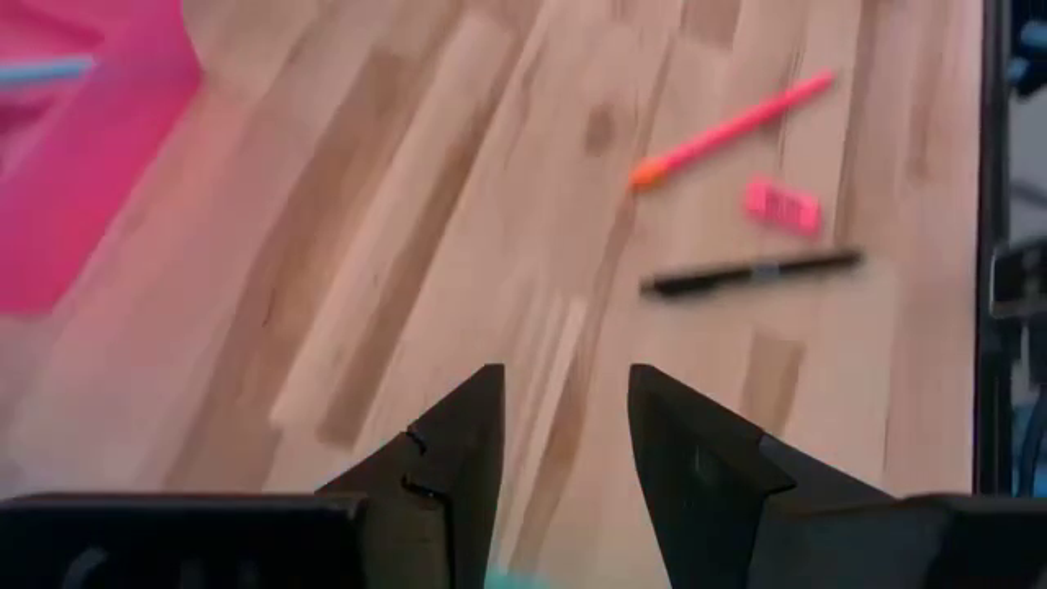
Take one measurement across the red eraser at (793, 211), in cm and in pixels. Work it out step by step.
True span ≈ 4.8 cm
Opposite edges: (746, 194), (820, 221)
Span in the image = √((820 − 746)² + (221 − 194)²) = 79 px
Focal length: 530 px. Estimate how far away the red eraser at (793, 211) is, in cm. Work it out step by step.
Depth = focal length × true span ÷ span in the image = 530 × 4.8 ÷ 79 = 32.2 cm
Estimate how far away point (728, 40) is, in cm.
36.9
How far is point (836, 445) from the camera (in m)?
0.284
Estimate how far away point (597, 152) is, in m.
0.326
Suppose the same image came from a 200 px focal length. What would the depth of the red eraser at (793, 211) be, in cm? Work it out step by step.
Depth = focal length × true span ÷ span in the image = 200 × 4.8 ÷ 79 = 12.2 cm
